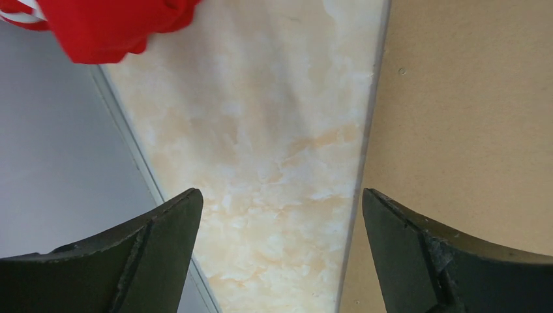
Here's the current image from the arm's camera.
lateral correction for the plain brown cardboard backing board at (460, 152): Right.
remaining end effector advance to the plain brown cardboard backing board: 4 centimeters.
